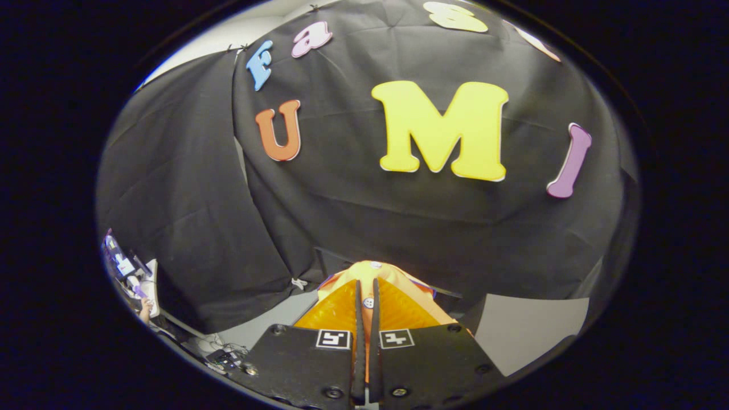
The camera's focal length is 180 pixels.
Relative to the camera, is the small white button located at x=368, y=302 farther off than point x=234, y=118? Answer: no
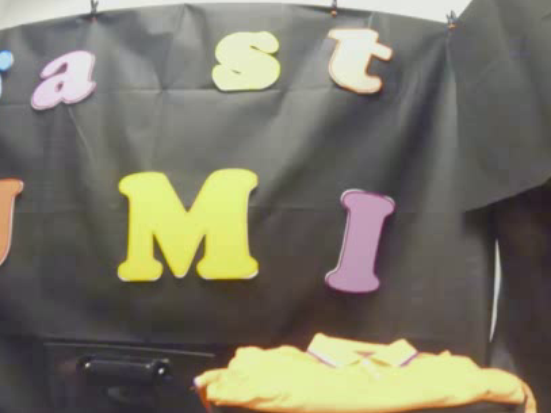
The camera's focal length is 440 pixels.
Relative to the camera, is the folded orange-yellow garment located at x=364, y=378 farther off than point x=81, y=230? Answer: no
